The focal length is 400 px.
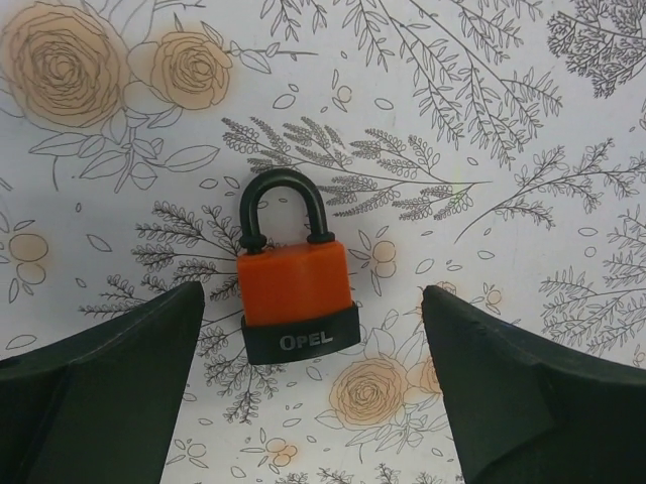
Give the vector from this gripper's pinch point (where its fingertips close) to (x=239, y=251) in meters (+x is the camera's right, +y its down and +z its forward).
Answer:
(-0.029, -0.016, 0.011)

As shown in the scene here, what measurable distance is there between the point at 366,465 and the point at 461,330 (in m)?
0.132

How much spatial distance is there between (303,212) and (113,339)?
0.291ft

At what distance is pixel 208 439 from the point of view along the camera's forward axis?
0.182 metres

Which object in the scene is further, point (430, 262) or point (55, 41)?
point (430, 262)

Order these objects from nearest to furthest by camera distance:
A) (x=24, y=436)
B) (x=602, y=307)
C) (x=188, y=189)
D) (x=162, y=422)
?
(x=24, y=436), (x=162, y=422), (x=188, y=189), (x=602, y=307)

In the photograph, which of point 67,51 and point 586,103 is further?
point 586,103

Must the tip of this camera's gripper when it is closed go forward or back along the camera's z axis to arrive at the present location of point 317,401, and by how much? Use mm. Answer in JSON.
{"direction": "forward", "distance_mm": 38}

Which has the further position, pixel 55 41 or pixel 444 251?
pixel 444 251

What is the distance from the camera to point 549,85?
0.166 m

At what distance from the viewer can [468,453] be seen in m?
0.105

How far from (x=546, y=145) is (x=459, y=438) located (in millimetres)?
132

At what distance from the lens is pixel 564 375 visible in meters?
0.066

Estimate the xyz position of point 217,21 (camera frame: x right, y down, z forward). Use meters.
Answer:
(-0.034, -0.078, 0.136)

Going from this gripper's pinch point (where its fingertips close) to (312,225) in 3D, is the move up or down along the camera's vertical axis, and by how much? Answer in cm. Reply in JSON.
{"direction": "up", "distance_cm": 2.6}

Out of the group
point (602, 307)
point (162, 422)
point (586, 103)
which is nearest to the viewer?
point (162, 422)

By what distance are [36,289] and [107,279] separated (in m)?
0.026

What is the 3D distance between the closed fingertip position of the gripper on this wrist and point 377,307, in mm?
43

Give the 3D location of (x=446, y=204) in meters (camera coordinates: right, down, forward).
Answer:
(0.057, -0.018, 0.172)

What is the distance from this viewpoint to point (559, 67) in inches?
6.50

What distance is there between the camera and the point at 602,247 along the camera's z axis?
0.195m

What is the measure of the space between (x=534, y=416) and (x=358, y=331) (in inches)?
3.41

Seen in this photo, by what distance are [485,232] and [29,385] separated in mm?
172

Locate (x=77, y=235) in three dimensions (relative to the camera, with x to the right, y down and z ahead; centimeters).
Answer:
(-8.9, -0.4, 14.6)

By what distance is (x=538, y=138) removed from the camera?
0.565 feet

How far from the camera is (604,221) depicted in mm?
191

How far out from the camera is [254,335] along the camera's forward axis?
148 mm
